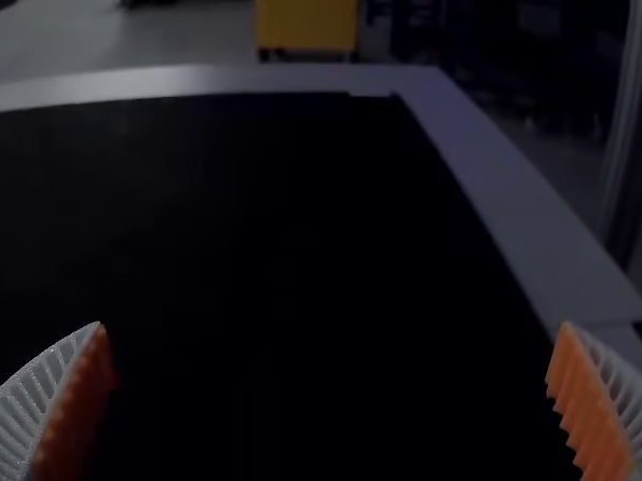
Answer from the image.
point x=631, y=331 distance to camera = 41.1 cm
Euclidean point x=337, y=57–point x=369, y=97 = 313.5 cm
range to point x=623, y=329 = 41.4 cm
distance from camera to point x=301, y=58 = 390.4 cm
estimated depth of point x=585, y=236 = 54.4 cm
